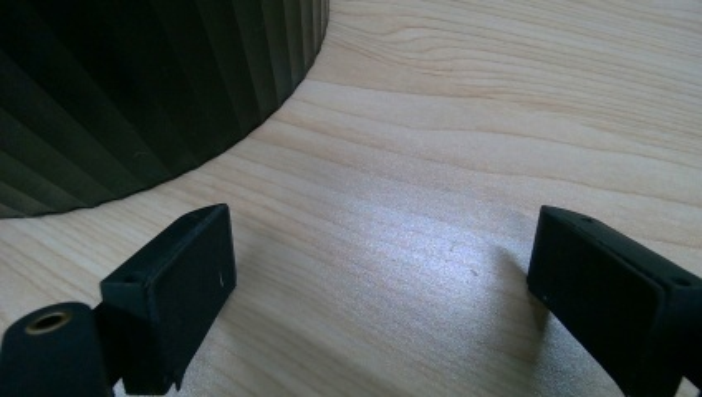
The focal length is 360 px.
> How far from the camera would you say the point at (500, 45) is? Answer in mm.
About 145 mm.
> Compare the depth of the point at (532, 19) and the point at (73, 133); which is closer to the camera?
The point at (73, 133).
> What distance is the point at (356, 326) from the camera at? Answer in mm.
About 93 mm.
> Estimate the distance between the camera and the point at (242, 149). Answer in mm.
About 120 mm.
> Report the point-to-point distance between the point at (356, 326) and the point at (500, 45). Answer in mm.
About 124 mm.
